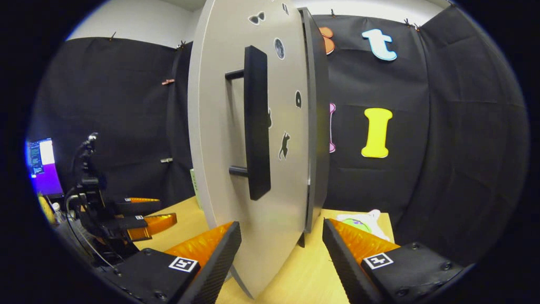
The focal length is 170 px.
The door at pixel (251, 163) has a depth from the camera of 13.6 cm.
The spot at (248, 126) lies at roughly 13.0 cm from the camera.
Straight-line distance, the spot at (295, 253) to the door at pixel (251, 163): 55.2 cm.
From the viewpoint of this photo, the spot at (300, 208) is 40.8 cm away.
